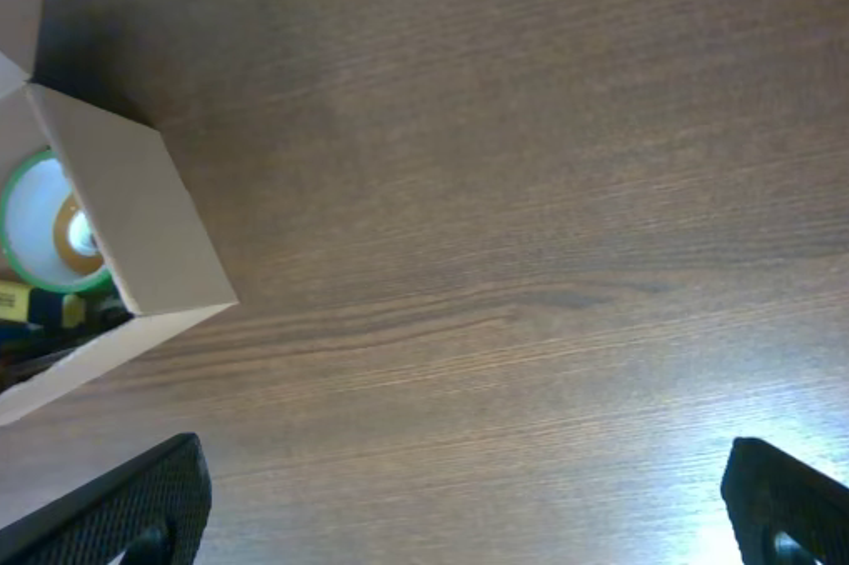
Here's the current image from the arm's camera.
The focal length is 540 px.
What advance is still needed to bring the fingertips level with the box near (10, 117)? 23.5 cm.
Identify whether the box near (10, 117) is left or right of the gripper in the image. Left.
wrist view, how much up or down to line the jaws with the box near (10, 117)? Up: 2.0 cm.
